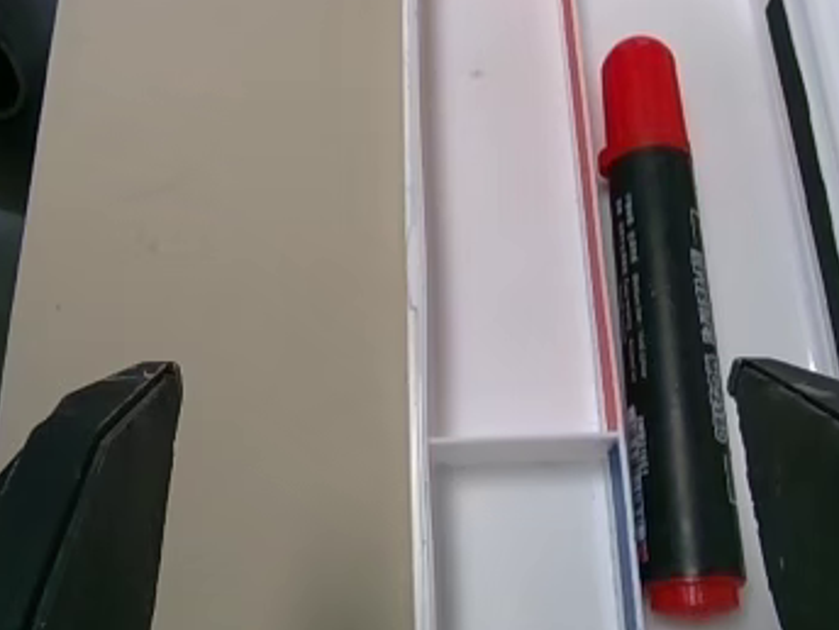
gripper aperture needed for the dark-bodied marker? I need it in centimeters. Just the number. 1.7
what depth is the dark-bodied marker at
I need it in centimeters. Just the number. 17.5
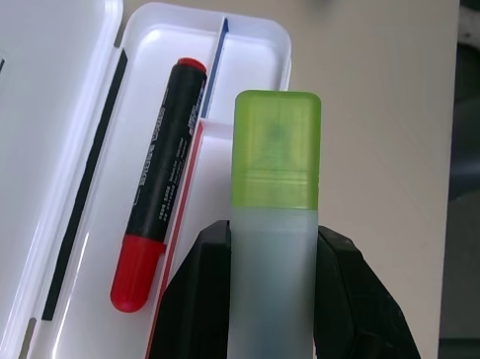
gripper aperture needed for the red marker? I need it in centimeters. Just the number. 1.6
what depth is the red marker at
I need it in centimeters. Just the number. 17.0
